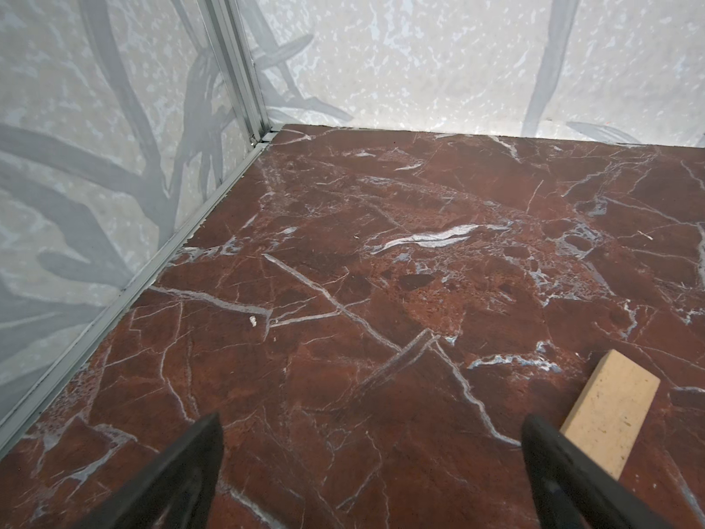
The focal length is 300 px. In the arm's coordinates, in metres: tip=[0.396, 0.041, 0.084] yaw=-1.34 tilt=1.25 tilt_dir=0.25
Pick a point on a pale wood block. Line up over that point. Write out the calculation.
Pale wood block: pixel (604, 421)
Going straight down, the gripper lands at: (379, 487)
Gap right in the picture ≈ 0.115 m
Gap up in the picture ≈ 0.022 m
Picture right, in the arm's axes = (cos(yaw), sin(yaw)) = (cos(-1.34), sin(-1.34)) = (0.229, -0.973)
Picture up, in the arm's axes = (-sin(yaw), cos(yaw)) = (0.973, 0.229)
Move = gap right × picture right + gap up × picture up = 0.115 × (0.229, -0.973) + 0.022 × (0.973, 0.229) = (0.048, -0.107) m
Target = tip + move = (0.396, 0.041) + (0.048, -0.107) = (0.444, -0.066) m
Distance to move = √(0.048² + (-0.107)²) = 0.117 m
Lined up already (within 0.02 m)? 0.117 ≥ 0.02, so no
